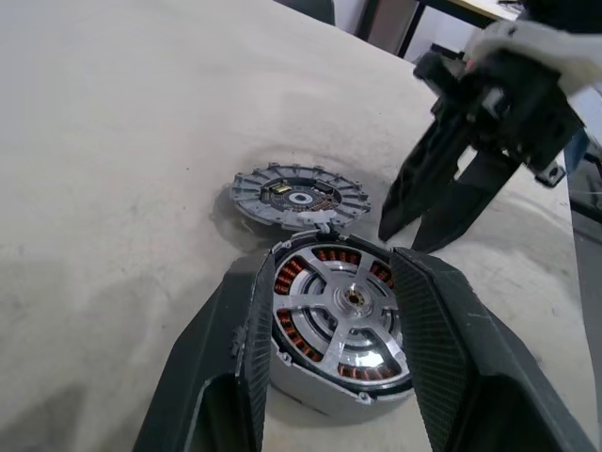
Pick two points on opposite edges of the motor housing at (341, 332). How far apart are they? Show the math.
True size ≈ 8.8 cm
Edge pixels: (341, 235), (341, 414)
Size in the image = 414 − 235 = 179 px
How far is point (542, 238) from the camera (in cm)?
33.2
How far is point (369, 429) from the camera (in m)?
0.17
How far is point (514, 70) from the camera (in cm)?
15.7
